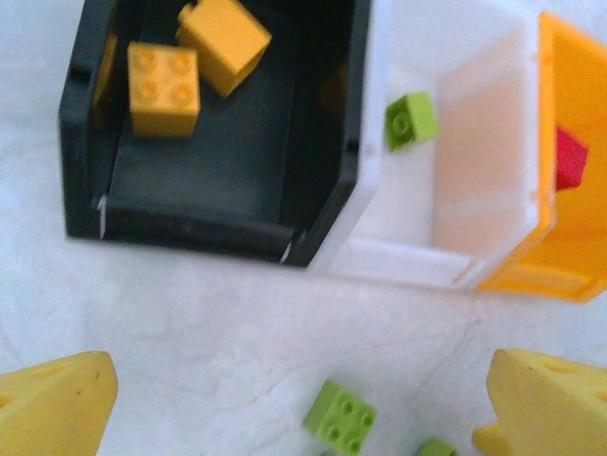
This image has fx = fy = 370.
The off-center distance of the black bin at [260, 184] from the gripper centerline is 24 mm left.
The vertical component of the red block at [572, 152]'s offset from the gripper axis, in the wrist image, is 9 mm up.
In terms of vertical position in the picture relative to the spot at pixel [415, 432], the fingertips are further up.
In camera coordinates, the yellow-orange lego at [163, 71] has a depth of 180 mm.
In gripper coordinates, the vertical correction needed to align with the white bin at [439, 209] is 36 mm down.
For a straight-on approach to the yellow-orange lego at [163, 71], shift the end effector 66 mm left and 62 mm up.
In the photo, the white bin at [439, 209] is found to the right of the gripper.
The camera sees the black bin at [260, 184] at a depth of 233 mm.
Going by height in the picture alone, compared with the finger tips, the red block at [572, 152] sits higher.
